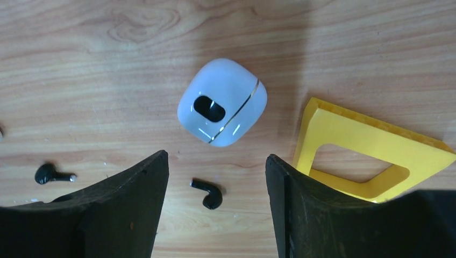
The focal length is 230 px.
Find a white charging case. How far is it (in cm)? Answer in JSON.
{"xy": [222, 104], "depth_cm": 12.9}
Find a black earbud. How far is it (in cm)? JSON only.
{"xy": [213, 200], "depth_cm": 19.5}
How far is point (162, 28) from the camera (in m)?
0.133
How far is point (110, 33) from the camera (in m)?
0.137
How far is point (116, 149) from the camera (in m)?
0.189
